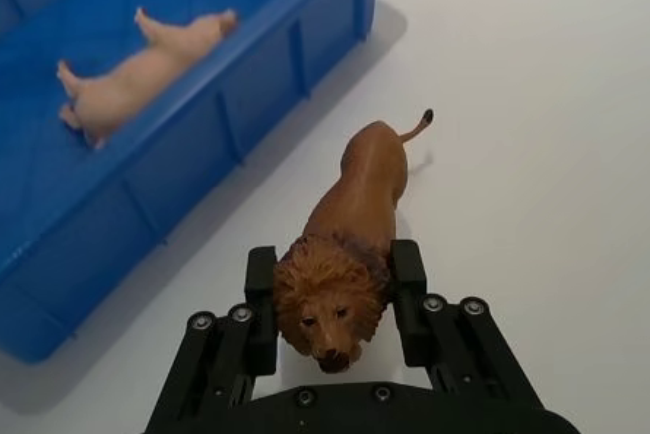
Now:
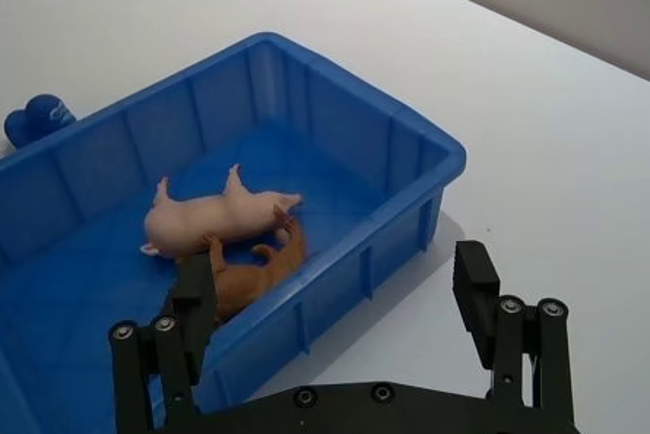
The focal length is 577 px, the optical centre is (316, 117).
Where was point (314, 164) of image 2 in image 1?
out of view
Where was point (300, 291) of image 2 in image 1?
[217, 78]
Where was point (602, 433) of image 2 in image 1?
[575, 192]
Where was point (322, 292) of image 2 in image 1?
[248, 87]
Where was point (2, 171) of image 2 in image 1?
out of view
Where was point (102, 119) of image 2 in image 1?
out of view
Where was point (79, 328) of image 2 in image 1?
out of view
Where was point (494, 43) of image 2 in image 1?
out of view
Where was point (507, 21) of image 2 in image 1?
out of view
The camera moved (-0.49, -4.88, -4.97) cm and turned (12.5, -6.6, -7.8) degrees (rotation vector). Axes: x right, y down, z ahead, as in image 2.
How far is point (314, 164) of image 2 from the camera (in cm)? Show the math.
Match in image 1: out of view, so can't triangulate
Depth ≈ 40.1 cm
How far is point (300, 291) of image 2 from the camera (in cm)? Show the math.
Match in image 1: (217, 78)
Lens distortion: small
Without the rotation = (217, 78) rotated by (-12.5, 6.6, 7.8) degrees = (282, 195)
Disparity in y = 195 − 291 = -96 px
Pixels from centre = 195 − 117 = 78 px
Depth = (focal length × move down − pixels from centre × move ahead) / disparity = (577 × (-4.88) − 78 × (-4.97)) / (-96) = (-2815.76 − (-387.66)) / (-96) = -2428.1 / (-96) = 25.3 cm
